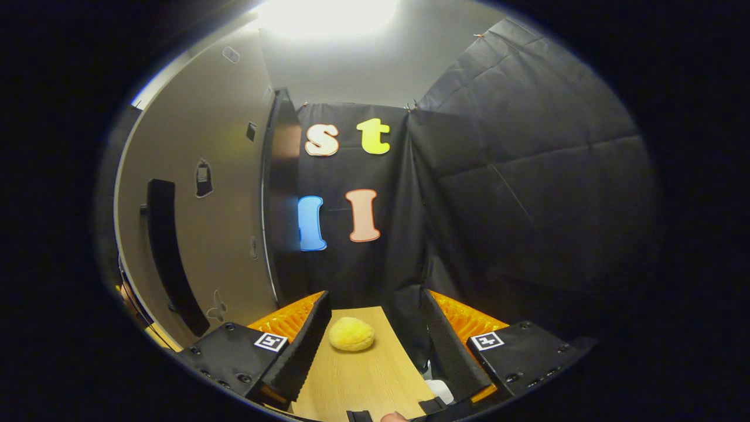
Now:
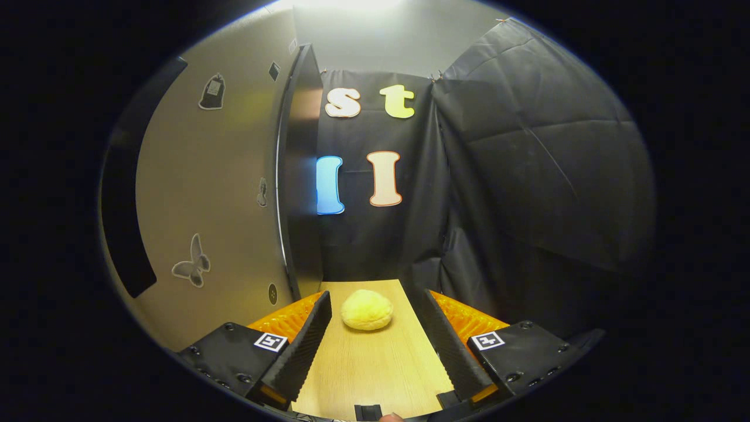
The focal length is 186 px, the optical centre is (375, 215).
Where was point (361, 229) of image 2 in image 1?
[343, 262]
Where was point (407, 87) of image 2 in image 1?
[383, 120]
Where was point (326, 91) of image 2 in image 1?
[306, 128]
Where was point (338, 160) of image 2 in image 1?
[319, 200]
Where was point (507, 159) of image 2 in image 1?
[474, 195]
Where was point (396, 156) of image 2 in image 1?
[373, 193]
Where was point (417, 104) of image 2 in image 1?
[392, 138]
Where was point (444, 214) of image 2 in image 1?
[421, 245]
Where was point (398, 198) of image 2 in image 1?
[377, 233]
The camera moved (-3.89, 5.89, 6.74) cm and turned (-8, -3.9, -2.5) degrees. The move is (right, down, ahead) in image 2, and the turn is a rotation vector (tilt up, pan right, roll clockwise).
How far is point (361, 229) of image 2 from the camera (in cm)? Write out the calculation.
Same point in image 1: (343, 262)
Lens distortion: too large to triangulate
Estimated depth: about 86.5 cm
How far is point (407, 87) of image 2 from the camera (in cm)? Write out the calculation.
Same point in image 1: (383, 120)
Lens distortion: too large to triangulate
Estimated depth: about 80.3 cm
